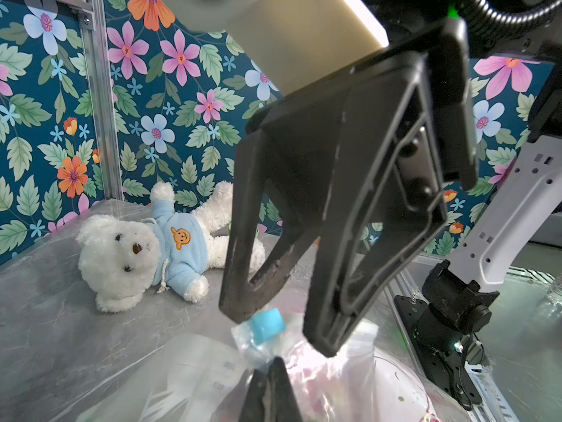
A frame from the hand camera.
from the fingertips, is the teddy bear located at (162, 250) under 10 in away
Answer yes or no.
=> No.
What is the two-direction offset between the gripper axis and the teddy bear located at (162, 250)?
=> Left by 7.3 in, then down by 5.3 in.
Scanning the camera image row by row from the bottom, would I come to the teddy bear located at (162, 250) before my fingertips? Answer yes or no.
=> No.
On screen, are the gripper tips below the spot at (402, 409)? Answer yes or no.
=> No.
